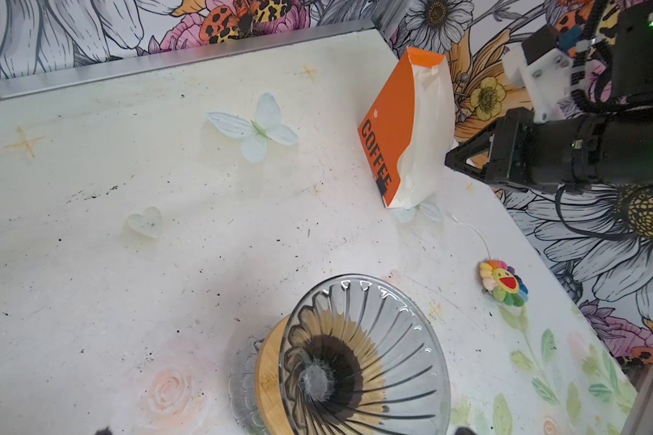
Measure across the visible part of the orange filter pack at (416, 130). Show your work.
Actual size ~ 11.8 cm
Edges: (367, 113), (452, 144)
Size in the image = sqrt((452 - 367)**2 + (144 - 113)**2) = 90 px
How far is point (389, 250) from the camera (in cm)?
44.6
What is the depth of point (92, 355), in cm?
29.3
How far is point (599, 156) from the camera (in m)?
0.283
